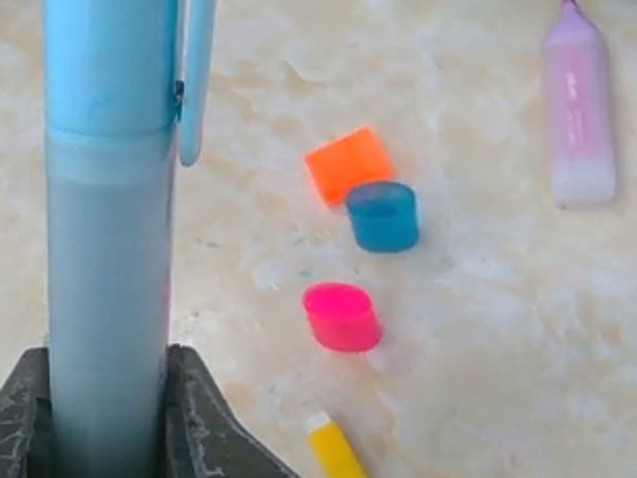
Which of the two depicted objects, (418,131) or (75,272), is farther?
(418,131)

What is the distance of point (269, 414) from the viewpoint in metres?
0.35

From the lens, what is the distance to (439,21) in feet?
1.43

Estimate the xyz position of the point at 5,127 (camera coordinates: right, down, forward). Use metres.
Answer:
(-0.164, -0.059, 0.449)

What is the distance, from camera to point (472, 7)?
435 millimetres

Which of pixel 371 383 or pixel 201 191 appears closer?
pixel 371 383

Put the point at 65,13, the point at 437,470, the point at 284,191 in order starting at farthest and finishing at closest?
the point at 284,191
the point at 437,470
the point at 65,13

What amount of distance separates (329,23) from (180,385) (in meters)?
0.35

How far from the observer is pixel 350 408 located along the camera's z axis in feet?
1.15

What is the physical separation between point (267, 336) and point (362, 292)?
5.1 cm

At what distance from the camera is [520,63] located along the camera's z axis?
1.363 ft

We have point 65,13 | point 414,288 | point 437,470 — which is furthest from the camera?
point 414,288

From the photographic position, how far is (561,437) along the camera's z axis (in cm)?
33.5

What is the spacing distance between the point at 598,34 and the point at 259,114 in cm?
14.7

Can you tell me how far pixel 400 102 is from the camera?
41.6cm

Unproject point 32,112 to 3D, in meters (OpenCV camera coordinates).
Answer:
(-0.150, -0.066, 0.452)

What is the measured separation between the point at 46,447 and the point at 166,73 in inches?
1.70

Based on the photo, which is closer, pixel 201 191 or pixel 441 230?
pixel 441 230

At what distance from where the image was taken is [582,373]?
1.131 ft

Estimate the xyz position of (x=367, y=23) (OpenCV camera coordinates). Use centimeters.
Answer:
(2.1, -10.3, 44.1)

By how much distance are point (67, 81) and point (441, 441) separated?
275mm

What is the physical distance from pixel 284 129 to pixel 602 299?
0.501ft

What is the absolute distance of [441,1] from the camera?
1.442 ft
